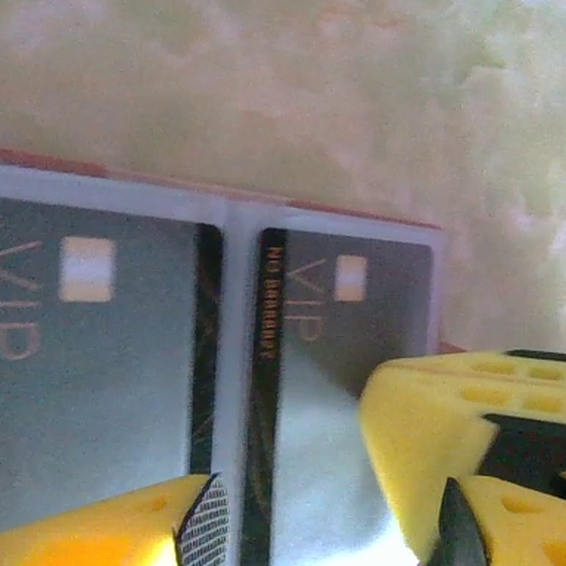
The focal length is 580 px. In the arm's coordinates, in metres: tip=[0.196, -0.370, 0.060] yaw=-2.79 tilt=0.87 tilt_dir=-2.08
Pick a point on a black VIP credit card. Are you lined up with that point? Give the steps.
Black VIP credit card: at (58, 345)
Spot straight below the gripper: (223, 428)
Error right in the image ≈ -0.034 m
Error up in the image ≈ 0.019 m
Image right, in the arm's axes = (cos(yaw), sin(yaw)) = (cos(-2.79), sin(-2.79)) = (-0.939, -0.344)
Image up, in the arm's axes = (-sin(yaw), cos(yaw)) = (0.344, -0.939)
Move = error right * image right + error up * image up = -0.034 * (-0.939, -0.344) + 0.019 * (0.344, -0.939) = (0.038, -0.006) m
Goal = tip + move = (0.196, -0.370) + (0.038, -0.006) = (0.234, -0.376) m
Length of the move = sqrt(0.038^2 + (-0.006)^2) = 0.038 m
Lined up (within 0.02 m)? 0.038 >= 0.02, so no
